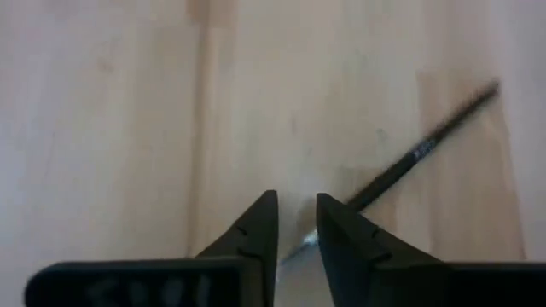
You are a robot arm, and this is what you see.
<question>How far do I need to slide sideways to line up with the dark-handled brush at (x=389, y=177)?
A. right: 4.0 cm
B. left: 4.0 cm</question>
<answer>A</answer>
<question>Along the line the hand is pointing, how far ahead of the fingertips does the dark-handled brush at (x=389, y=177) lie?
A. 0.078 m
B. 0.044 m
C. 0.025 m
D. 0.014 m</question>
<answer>D</answer>
